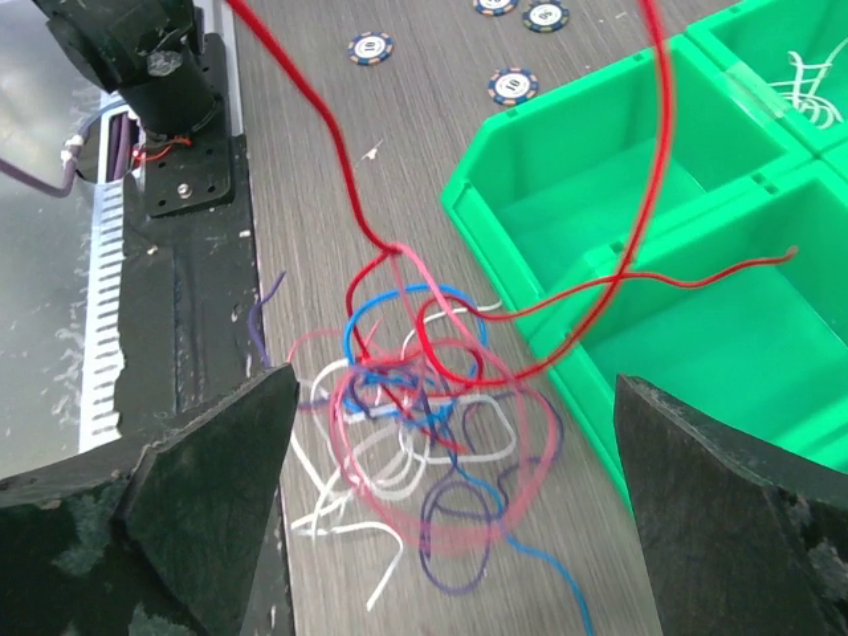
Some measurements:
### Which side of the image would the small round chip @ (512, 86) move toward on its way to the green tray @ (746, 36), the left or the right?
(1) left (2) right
2

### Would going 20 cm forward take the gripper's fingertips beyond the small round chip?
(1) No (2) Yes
1

